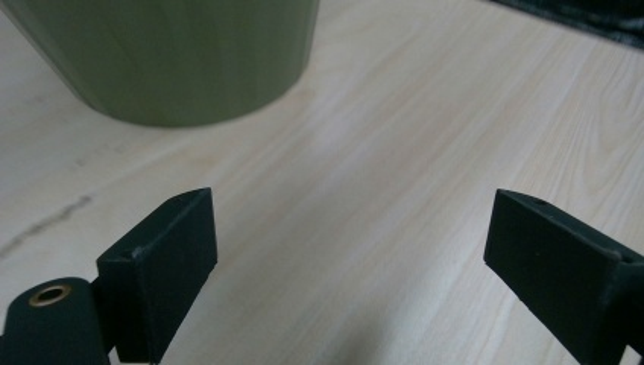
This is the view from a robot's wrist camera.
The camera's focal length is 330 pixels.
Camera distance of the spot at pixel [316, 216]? 16.7 cm
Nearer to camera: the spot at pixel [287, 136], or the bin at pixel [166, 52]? The bin at pixel [166, 52]
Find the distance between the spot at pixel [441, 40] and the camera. 26.2 cm
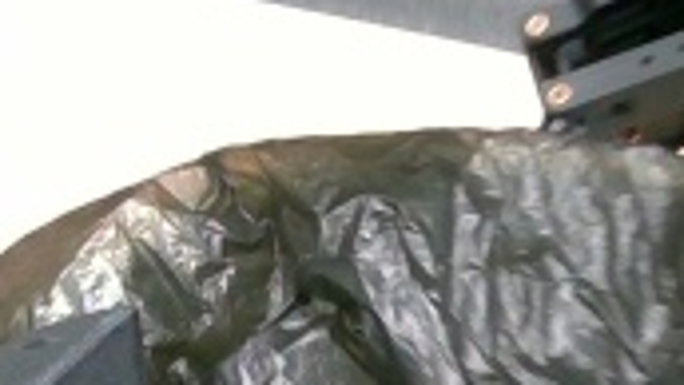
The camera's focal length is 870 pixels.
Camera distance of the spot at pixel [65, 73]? 52.2 cm
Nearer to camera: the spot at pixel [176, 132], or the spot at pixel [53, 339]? The spot at pixel [53, 339]
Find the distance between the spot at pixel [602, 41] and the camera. 22.4 cm
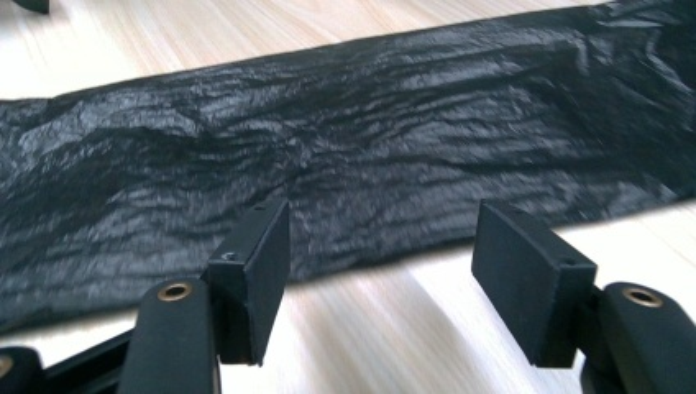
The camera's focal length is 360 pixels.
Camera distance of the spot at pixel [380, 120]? 16.7 cm
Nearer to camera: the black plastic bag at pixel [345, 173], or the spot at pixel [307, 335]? The spot at pixel [307, 335]
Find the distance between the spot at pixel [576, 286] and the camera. 6.7 cm
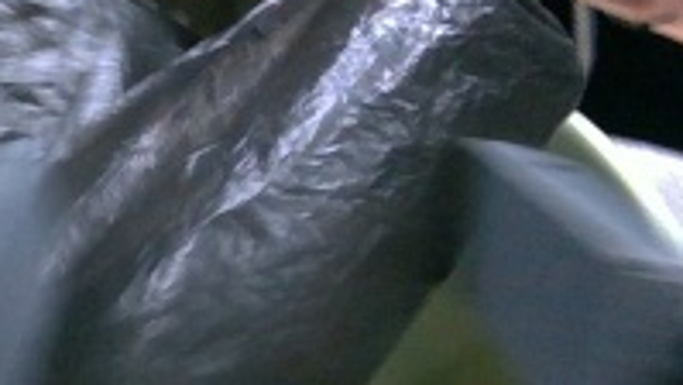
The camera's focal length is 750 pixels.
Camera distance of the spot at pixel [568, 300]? 8.1 cm
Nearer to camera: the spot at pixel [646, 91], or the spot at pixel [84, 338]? The spot at pixel [84, 338]
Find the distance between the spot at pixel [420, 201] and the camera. 10.3 cm
